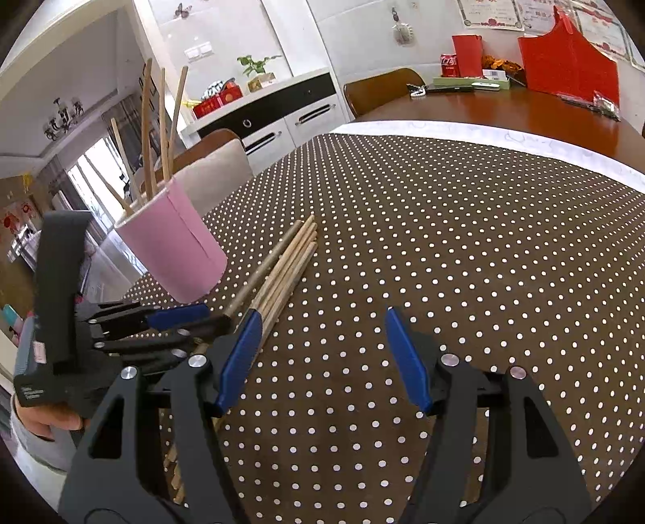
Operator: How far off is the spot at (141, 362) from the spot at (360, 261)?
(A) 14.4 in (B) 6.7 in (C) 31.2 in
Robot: B
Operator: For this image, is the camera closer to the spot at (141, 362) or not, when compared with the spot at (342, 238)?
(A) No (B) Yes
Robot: B
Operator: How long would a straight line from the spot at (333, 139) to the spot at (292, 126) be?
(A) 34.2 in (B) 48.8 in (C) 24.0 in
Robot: A
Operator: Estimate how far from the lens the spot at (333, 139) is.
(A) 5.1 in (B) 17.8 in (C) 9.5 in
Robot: B
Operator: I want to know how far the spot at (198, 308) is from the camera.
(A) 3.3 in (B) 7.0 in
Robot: B
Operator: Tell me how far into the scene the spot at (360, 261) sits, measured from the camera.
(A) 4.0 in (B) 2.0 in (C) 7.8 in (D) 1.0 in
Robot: C
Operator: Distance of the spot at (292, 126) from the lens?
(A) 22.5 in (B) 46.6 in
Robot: B
